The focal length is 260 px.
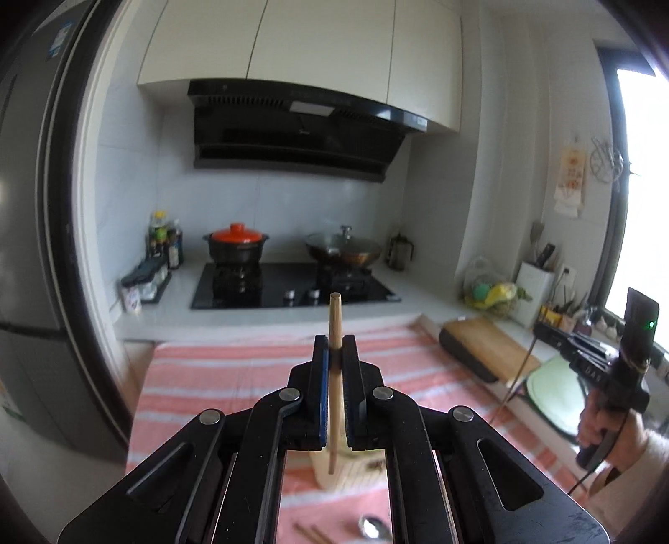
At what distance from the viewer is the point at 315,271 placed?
1151mm

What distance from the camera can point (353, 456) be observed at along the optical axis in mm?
294

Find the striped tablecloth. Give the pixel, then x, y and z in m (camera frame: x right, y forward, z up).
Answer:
[200,389], at (-0.298, 0.492, -0.254)

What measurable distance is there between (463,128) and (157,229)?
1.35 meters

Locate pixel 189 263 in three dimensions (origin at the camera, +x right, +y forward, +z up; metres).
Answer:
(-0.649, 1.048, 0.065)

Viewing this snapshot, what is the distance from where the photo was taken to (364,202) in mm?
1280

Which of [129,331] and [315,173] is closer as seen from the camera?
[129,331]

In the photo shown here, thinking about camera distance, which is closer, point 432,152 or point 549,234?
point 549,234

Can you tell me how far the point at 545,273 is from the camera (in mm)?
753

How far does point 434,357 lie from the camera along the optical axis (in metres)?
0.73

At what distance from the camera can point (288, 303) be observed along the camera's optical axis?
0.84 meters

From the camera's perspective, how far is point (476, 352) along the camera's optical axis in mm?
641

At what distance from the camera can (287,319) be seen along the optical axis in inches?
29.29

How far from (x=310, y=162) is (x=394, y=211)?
55.1 cm

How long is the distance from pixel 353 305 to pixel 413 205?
69.1 cm

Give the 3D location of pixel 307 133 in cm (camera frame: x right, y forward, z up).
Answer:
(-9.7, 91.2, 57.2)

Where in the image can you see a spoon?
[371,528]

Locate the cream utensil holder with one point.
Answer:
[334,475]

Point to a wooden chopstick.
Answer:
(334, 359)

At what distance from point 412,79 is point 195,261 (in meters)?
1.22

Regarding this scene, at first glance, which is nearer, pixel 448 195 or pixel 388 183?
pixel 448 195
